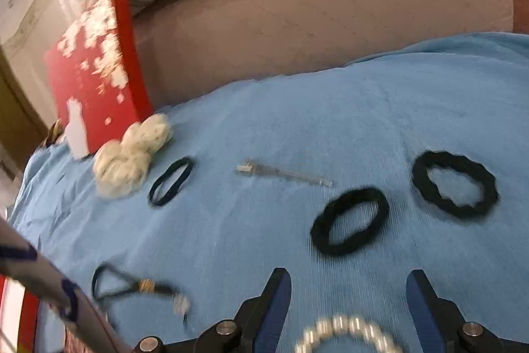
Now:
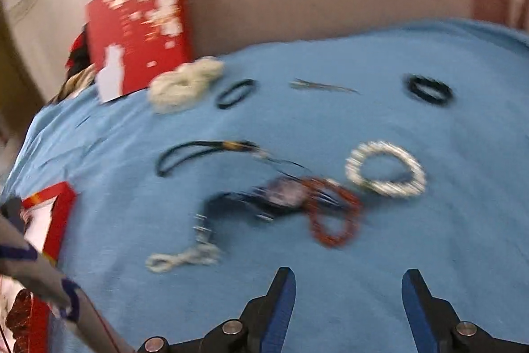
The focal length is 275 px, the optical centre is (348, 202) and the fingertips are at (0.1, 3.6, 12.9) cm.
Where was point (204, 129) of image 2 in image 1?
[134, 238]
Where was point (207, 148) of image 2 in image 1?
[126, 287]
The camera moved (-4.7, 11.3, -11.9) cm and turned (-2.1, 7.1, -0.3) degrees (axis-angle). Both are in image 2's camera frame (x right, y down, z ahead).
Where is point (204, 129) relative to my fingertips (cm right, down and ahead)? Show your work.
Same point in image 1: (134, 238)
Lens distortion: too large to triangulate
Depth ≈ 29.0 cm
Right of the camera ≈ -17.3 cm
Down from the camera ≈ -8.8 cm
Offset = (right, down, depth) − fingertips = (-17.3, -8.8, 29.0) − (0.1, 3.6, 12.9) = (-17.4, -12.4, 16.1) cm
Between the fingers? no
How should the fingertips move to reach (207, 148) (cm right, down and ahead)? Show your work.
Same point in image 1: (126, 287)
Lens distortion: too large to triangulate
Depth ≈ 26.5 cm
Right of the camera ≈ -15.1 cm
Down from the camera ≈ -5.8 cm
Offset = (right, down, depth) − fingertips = (-15.1, -5.8, 26.5) − (0.1, 3.6, 12.9) = (-15.2, -9.4, 13.6) cm
Between the fingers? no
